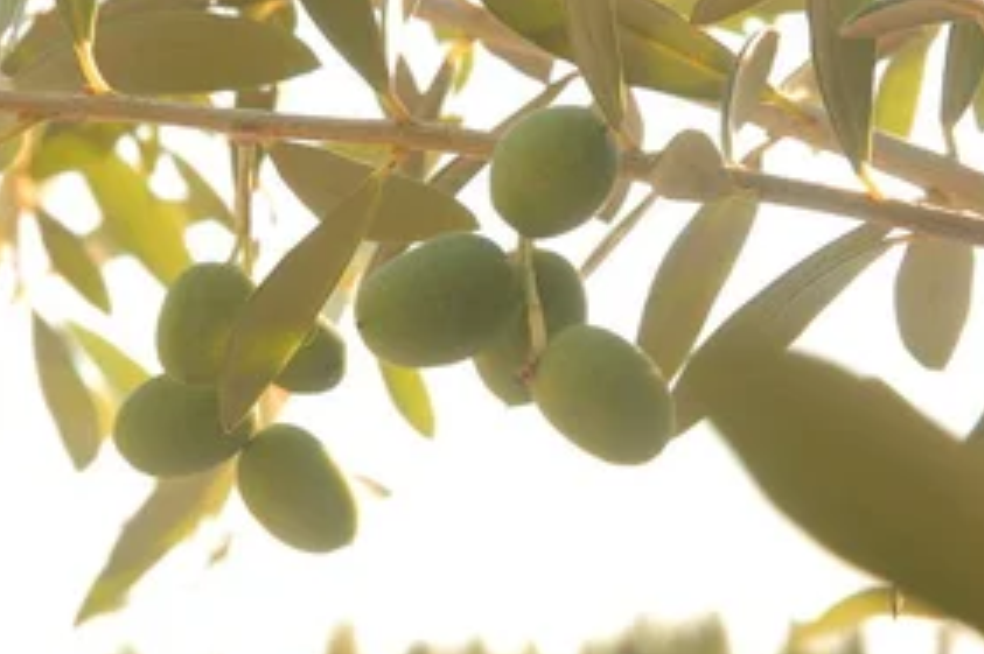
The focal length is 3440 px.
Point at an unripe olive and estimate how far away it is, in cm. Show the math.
Pixel: (439, 302)
Endpoints: (362, 333), (516, 271)
Size in the image = √((516 − 362)² + (333 − 271)²) = 166 px
Actual size ≈ 1.9 cm
Distance from the camera = focal length × actual size / size in the image = 3440 × 1.9 / 166 = 39.4 cm
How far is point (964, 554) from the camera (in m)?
0.244
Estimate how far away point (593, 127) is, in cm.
39.0
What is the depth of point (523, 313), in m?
0.416
